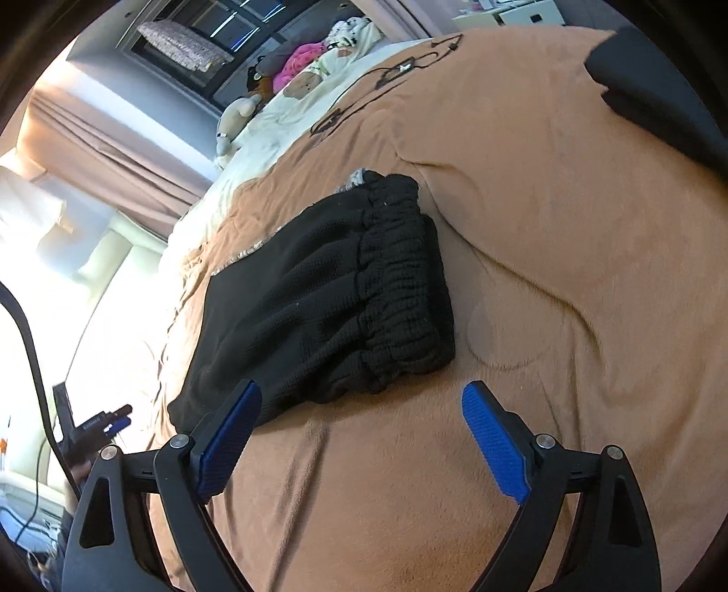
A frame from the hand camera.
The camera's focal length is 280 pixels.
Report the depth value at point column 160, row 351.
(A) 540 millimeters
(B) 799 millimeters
B

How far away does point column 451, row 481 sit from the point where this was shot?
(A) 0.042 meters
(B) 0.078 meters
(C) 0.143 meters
C

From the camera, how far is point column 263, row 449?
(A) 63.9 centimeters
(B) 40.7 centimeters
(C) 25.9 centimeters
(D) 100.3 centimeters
C

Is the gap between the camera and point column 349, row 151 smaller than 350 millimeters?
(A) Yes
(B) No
B

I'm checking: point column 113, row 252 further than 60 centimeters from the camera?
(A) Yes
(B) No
A

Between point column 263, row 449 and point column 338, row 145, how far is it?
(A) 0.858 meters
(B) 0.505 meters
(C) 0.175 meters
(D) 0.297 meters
B

